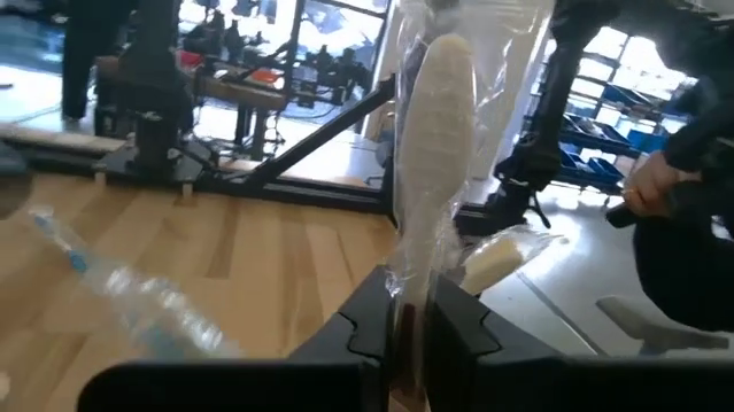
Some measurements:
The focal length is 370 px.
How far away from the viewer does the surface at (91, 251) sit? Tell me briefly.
The camera sees the surface at (91, 251) at a depth of 14.0 inches.
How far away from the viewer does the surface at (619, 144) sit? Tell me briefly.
The camera sees the surface at (619, 144) at a depth of 182.2 inches.
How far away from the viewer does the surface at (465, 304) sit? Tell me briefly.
The camera sees the surface at (465, 304) at a depth of 3.0 inches.
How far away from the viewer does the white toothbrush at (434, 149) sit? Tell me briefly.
The camera sees the white toothbrush at (434, 149) at a depth of 3.3 inches.
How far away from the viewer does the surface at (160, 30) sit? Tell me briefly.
The camera sees the surface at (160, 30) at a depth of 18.0 inches.
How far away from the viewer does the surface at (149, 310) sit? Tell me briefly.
The camera sees the surface at (149, 310) at a depth of 12.0 inches.
